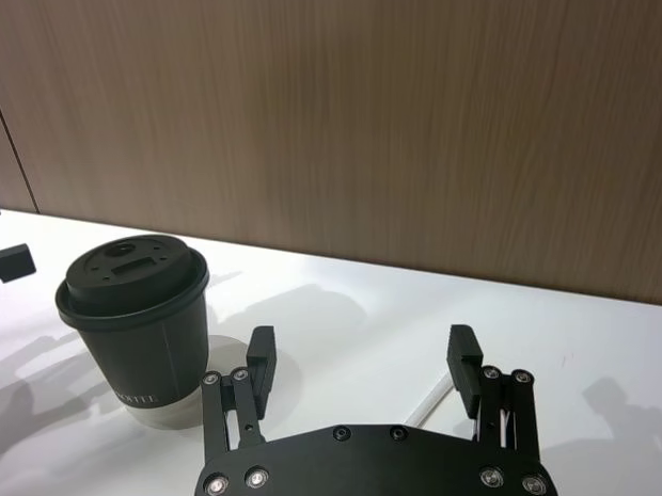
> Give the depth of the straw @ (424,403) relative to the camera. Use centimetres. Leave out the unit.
28.9
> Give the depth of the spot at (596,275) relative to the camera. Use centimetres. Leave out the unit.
38.3
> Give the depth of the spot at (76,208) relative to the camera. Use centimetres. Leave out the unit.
57.8
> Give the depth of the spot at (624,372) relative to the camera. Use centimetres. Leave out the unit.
31.2
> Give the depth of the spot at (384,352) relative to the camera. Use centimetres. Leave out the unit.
33.6
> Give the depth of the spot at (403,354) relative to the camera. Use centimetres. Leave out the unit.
33.3
